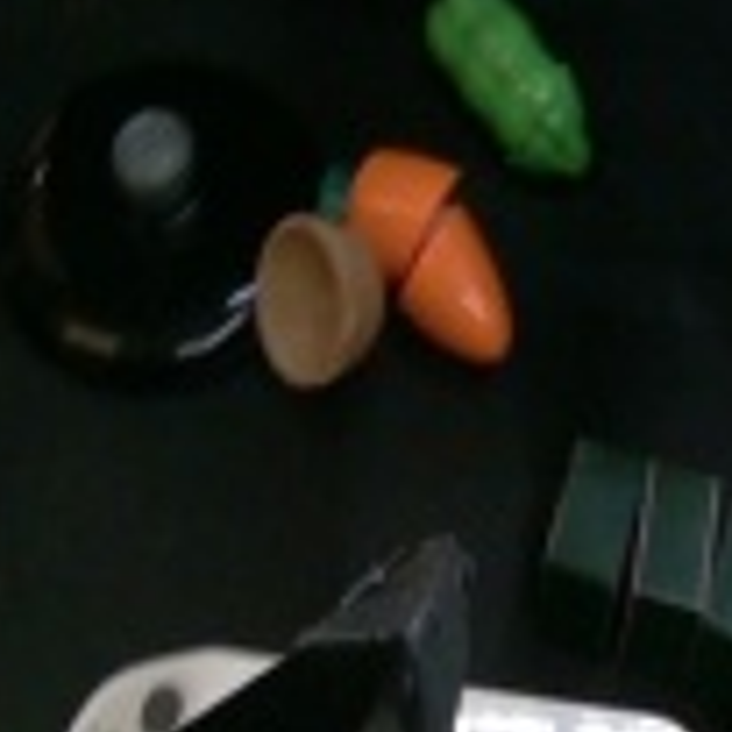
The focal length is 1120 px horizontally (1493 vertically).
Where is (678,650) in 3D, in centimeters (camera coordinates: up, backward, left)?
(-6.4, -32.3, -9.3)

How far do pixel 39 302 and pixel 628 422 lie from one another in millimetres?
205

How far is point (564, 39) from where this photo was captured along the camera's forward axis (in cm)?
47.2

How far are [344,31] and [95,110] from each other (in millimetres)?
102

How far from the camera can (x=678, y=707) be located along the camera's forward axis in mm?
334

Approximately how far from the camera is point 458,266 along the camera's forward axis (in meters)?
0.384

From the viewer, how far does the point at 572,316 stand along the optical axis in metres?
0.407

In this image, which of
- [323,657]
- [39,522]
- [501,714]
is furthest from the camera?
[39,522]

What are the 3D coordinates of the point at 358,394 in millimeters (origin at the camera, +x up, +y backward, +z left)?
(-8, -395, 2)

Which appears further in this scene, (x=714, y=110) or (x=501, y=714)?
(x=714, y=110)

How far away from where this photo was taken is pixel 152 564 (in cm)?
37.0

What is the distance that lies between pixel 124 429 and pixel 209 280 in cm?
4.7

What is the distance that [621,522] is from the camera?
1.066 feet

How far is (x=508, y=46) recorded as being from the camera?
0.431 metres

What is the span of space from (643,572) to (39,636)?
186 millimetres

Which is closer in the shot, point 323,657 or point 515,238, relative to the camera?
point 323,657

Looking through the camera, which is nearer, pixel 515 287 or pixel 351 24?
pixel 515 287

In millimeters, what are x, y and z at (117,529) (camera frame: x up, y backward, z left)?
(-40, -377, 78)

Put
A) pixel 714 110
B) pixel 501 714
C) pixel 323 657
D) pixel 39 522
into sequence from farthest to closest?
pixel 714 110
pixel 39 522
pixel 501 714
pixel 323 657

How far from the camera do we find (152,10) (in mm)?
485

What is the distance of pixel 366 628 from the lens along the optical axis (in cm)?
11.7

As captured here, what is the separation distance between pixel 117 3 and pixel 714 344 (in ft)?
0.869

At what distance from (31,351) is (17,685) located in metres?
0.095
